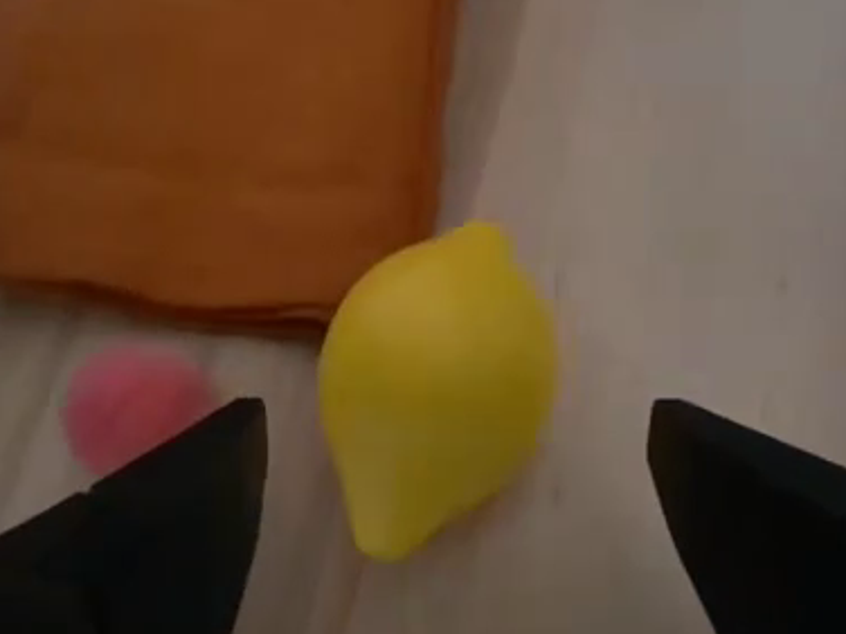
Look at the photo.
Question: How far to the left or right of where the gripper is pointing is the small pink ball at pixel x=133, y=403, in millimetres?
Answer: About 62 mm left, I think.

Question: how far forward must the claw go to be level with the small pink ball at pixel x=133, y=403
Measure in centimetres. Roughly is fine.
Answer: Close to 3 cm.

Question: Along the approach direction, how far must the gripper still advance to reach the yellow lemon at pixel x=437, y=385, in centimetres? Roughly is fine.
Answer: 1 cm from the fingertips.

